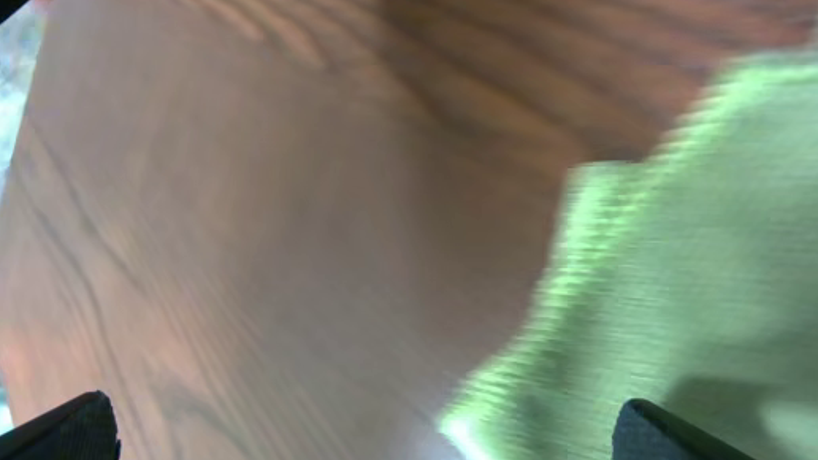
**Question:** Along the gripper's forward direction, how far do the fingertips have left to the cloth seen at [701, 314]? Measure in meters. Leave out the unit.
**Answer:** 0.043

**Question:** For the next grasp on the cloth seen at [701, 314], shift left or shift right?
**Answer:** right

